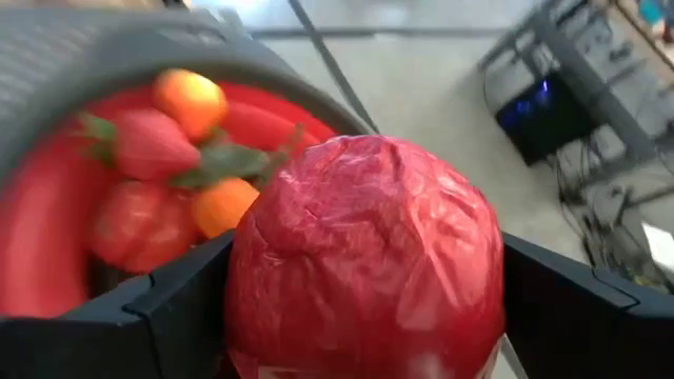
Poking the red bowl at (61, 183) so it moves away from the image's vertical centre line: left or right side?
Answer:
right
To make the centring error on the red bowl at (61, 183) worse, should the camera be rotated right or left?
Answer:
right
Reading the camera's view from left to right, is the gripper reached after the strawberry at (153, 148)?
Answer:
yes
